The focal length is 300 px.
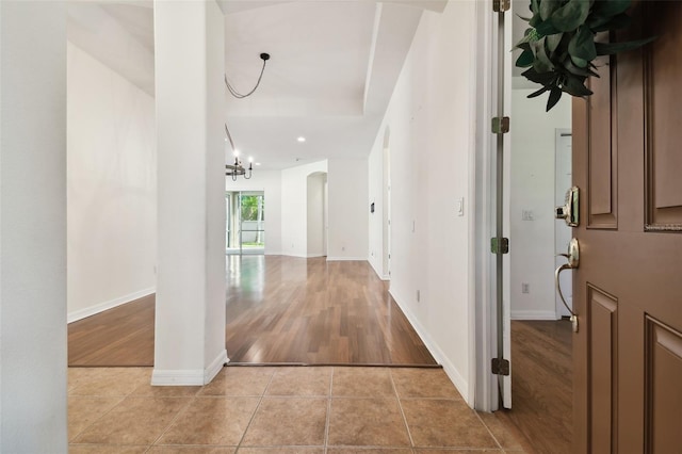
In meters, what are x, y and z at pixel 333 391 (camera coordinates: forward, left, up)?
(1.79, 0.05, -0.98)

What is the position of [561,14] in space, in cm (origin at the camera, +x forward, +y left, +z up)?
(55, -40, 39)

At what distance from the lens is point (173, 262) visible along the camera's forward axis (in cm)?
189

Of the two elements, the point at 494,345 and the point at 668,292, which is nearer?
the point at 668,292

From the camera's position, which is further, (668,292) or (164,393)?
(164,393)

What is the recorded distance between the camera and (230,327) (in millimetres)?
2914

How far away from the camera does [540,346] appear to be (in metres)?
2.46

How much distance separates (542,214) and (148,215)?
16.4ft

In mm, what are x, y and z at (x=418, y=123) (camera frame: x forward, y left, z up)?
(2824, -725, 975)

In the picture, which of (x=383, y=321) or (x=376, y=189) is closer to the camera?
(x=383, y=321)

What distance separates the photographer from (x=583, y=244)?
751mm

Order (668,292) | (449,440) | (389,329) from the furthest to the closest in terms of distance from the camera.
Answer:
(389,329), (449,440), (668,292)

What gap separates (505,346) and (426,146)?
1.62m

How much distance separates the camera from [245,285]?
507 cm

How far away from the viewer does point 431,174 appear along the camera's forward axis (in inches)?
95.4

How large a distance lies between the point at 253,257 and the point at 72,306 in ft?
19.8

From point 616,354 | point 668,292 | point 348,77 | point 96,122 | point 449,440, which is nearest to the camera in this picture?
point 668,292

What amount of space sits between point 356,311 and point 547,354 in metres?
1.82

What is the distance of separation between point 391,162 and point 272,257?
5.87 meters

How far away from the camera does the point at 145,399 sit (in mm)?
1743

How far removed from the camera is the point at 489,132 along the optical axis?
5.30 ft

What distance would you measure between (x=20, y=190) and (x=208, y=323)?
143cm

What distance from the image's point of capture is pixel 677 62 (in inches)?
19.4
